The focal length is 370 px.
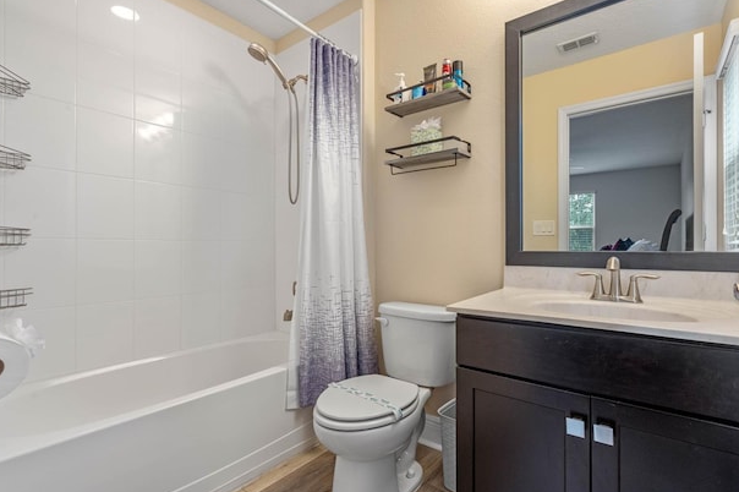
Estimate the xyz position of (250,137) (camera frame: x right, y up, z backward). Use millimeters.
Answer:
(-781, 711, -2423)

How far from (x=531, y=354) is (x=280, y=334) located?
182 cm

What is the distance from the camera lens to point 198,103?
2169mm

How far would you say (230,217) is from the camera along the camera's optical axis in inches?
91.2

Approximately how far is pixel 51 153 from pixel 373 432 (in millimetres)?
1812

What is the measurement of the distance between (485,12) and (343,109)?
798mm

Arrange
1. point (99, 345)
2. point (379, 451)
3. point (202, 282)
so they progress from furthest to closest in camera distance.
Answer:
point (202, 282) > point (99, 345) > point (379, 451)

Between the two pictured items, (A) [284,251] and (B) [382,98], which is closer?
(B) [382,98]

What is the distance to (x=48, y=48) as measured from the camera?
5.40ft

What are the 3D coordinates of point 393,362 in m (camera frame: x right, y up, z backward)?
(0.11, -0.55, -1.71)

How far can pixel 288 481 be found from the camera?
160 centimetres

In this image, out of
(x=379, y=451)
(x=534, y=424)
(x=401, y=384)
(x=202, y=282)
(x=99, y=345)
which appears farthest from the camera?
(x=202, y=282)

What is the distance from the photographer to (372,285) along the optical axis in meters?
2.10

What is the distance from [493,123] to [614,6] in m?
0.58

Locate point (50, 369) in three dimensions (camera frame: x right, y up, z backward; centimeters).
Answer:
(-140, -54, -164)

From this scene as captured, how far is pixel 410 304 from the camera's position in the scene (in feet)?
6.09

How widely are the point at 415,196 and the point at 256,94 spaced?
52.9 inches

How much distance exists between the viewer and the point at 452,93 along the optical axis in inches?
65.9

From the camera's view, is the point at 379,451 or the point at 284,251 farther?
the point at 284,251

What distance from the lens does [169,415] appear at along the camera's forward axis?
138 cm

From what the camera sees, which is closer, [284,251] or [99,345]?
[99,345]

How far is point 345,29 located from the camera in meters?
2.14

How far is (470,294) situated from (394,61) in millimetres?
1330
